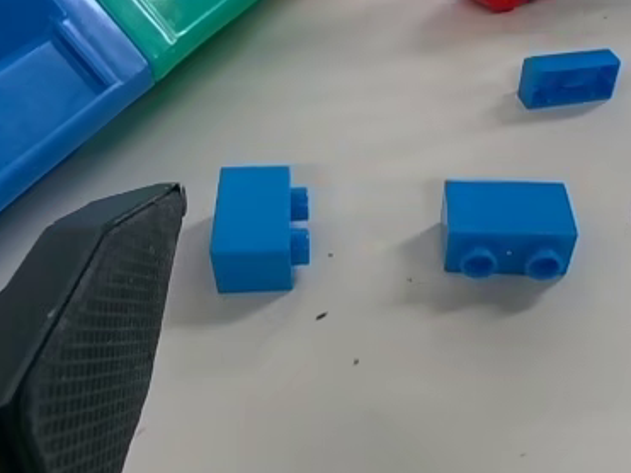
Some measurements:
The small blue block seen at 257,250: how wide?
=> 2.2 centimetres.
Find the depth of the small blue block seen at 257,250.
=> 15.8 centimetres.
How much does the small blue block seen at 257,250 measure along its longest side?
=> 3.3 centimetres.
